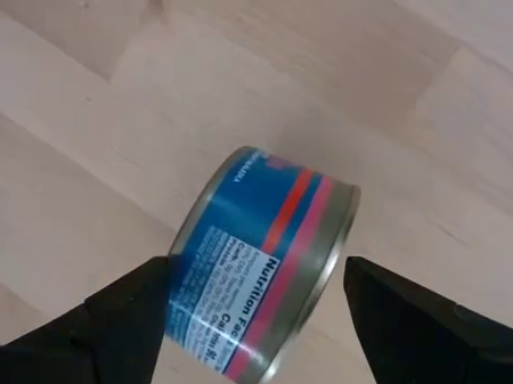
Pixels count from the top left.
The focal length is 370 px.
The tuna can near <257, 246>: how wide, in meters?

0.04 meters.

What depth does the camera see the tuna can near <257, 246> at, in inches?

4 inches.

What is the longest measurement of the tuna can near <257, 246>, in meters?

0.07 meters.

